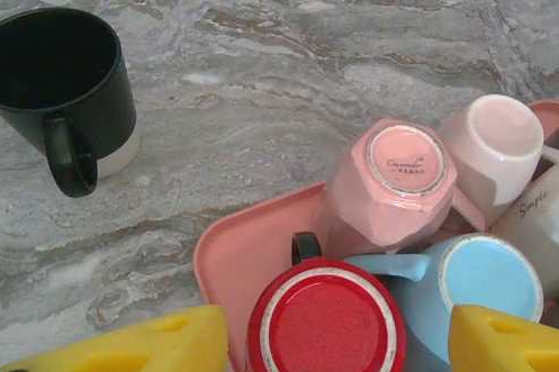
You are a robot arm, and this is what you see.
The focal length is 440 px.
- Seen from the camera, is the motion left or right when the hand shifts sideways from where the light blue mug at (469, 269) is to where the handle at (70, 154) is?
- Left.
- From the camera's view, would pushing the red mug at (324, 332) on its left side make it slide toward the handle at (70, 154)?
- No.
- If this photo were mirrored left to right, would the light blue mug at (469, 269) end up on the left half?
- Yes.
